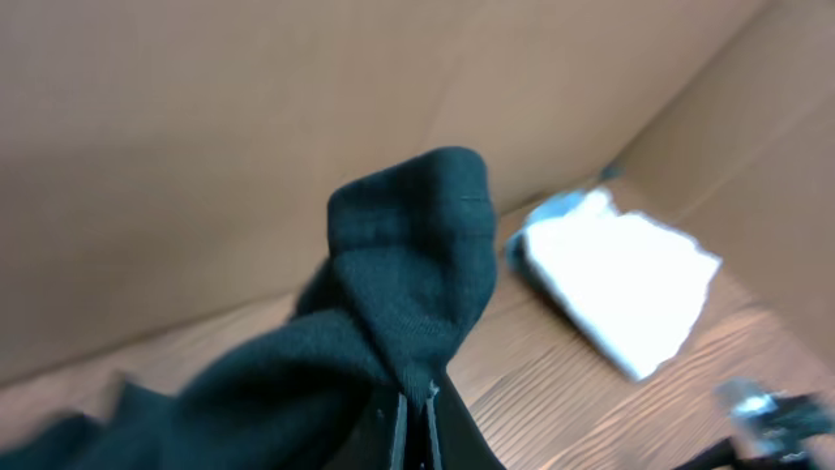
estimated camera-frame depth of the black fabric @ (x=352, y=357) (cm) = 10
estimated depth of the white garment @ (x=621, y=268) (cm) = 70
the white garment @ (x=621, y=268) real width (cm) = 27
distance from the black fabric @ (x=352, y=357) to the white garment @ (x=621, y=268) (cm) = 70
